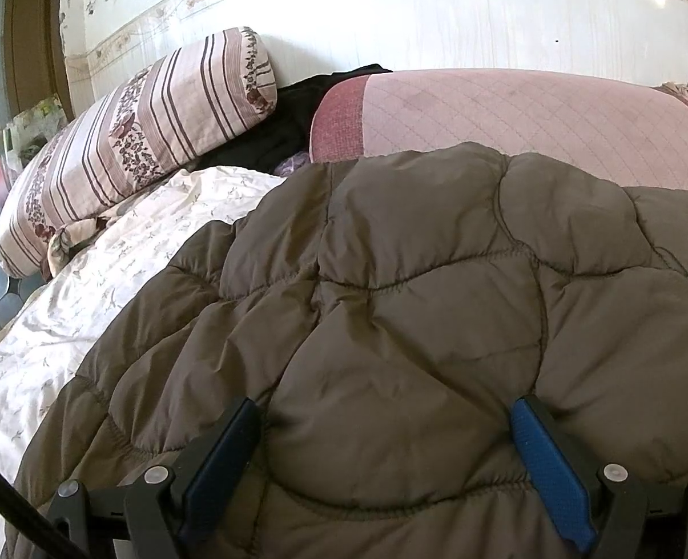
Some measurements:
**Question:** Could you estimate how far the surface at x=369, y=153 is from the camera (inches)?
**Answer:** 21.7

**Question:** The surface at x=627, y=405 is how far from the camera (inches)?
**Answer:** 3.0

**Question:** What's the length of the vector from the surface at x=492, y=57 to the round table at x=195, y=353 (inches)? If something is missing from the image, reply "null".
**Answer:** null

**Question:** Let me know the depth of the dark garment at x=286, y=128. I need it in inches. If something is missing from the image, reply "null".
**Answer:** 25.6

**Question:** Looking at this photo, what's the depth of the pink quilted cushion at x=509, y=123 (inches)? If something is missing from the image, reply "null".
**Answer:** 20.4

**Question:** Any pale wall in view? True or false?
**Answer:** True

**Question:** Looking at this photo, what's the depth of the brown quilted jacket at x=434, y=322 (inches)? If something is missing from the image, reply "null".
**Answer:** 4.7

